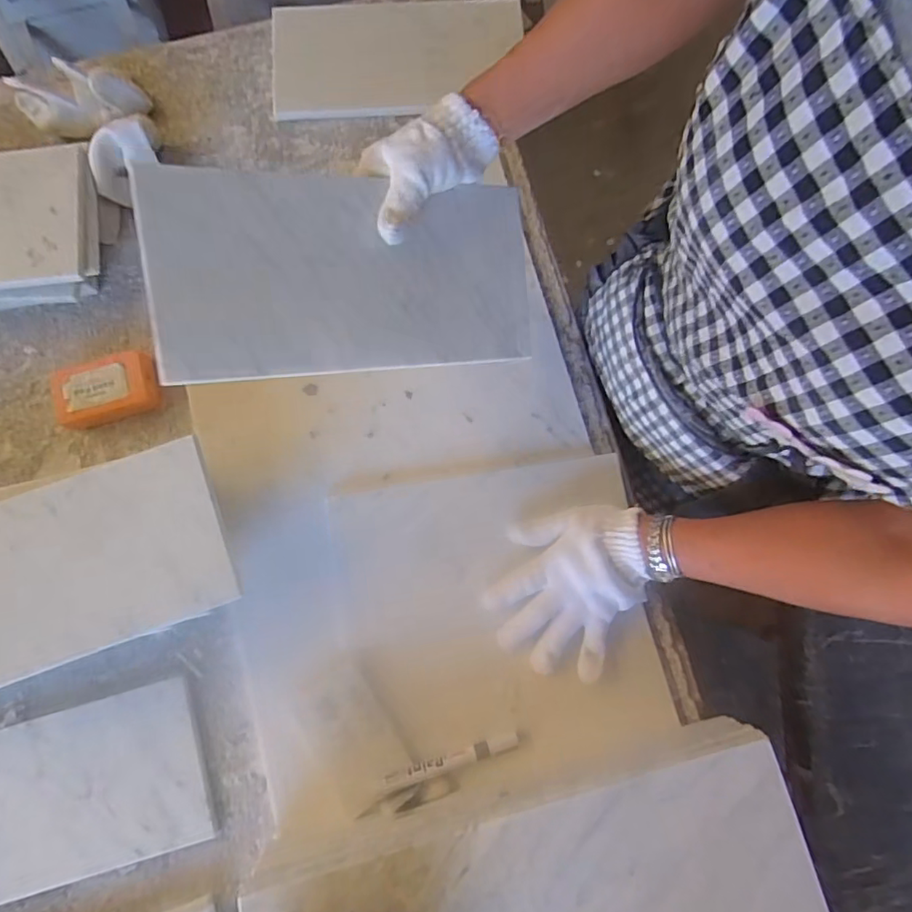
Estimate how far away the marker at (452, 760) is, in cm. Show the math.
Opposite edges: (381, 786), (520, 736)
Actual size parallel to the image plane ≈ 13.6 cm
Apparent size = sqrt((520 - 381)^2 + (786 - 736)^2) = 148 px
Focal length ≈ 560 px
Depth = focal length * actual size / apparent size = 560 * 13.6 / 148 = 51.5 cm
